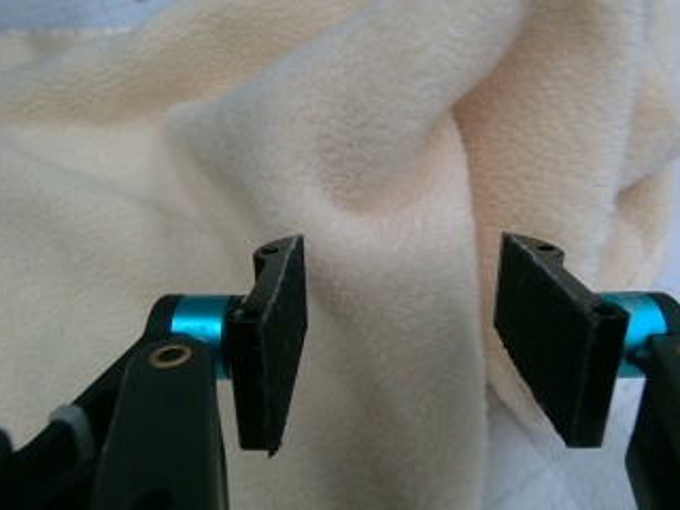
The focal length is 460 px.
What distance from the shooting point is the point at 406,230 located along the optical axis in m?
0.112

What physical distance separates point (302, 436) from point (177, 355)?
0.064 metres

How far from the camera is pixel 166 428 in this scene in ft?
0.177

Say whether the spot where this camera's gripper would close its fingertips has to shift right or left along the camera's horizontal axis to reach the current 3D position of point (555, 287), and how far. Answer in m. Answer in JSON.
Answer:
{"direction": "right", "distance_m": 0.024}

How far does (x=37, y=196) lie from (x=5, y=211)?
0.015m

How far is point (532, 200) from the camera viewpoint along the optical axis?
0.130 metres

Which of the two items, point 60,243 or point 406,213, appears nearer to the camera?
point 406,213

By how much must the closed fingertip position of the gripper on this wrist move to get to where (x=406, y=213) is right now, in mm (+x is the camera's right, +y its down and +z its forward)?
(5, -17, 4)

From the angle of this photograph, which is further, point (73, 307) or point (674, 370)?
point (73, 307)

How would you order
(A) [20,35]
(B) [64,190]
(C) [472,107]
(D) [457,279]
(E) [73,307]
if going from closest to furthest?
(D) [457,279] → (C) [472,107] → (E) [73,307] → (B) [64,190] → (A) [20,35]

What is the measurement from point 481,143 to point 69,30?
0.955 feet

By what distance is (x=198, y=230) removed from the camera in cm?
17.0

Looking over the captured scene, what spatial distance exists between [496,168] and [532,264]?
55 mm

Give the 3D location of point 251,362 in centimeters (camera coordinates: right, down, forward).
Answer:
(-1.3, 1.6, 7.1)

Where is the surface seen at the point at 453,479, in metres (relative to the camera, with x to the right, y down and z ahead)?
(0.024, 0.047, 0.096)

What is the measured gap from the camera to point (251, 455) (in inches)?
5.20

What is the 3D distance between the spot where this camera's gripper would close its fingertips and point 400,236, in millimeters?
11

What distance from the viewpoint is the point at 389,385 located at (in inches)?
4.02

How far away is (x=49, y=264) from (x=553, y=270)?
6.81 inches

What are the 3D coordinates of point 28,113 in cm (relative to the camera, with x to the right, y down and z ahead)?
(-14.2, -6.4, 21.3)

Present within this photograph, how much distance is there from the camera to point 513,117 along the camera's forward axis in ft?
0.416

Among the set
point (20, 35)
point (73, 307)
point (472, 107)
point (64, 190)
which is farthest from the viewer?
point (20, 35)

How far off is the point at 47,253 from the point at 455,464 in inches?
6.41

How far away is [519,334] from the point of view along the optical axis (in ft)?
0.295

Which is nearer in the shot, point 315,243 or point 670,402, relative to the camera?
point 670,402

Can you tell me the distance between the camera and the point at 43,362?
0.472ft

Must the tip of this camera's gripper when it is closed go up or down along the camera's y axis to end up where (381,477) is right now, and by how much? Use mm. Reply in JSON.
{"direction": "down", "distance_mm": 42}
